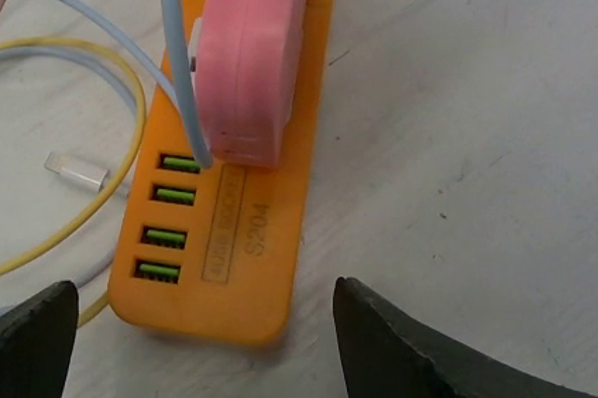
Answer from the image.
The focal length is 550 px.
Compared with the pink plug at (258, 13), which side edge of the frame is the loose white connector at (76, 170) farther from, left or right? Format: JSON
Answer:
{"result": "right"}
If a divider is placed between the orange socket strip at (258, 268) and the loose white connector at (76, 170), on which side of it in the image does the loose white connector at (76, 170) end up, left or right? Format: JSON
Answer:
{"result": "left"}
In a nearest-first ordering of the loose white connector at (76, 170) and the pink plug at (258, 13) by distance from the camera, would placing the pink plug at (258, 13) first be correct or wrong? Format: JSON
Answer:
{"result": "correct"}
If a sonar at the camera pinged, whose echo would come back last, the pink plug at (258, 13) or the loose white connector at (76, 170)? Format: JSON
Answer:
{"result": "the loose white connector"}
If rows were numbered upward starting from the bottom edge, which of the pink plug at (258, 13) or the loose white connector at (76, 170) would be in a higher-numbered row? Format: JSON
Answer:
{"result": "the pink plug"}
